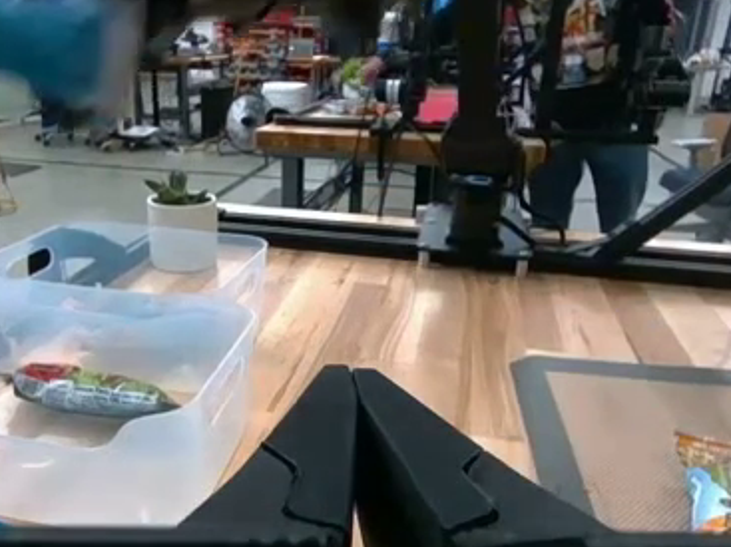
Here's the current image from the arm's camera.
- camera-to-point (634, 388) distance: 50.8 centimetres
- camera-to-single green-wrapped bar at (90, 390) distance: 41.0 centimetres
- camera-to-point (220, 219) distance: 82.0 centimetres
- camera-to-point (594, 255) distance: 73.4 centimetres
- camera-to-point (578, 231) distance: 80.5 centimetres
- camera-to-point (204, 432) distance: 33.4 centimetres
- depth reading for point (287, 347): 54.2 centimetres
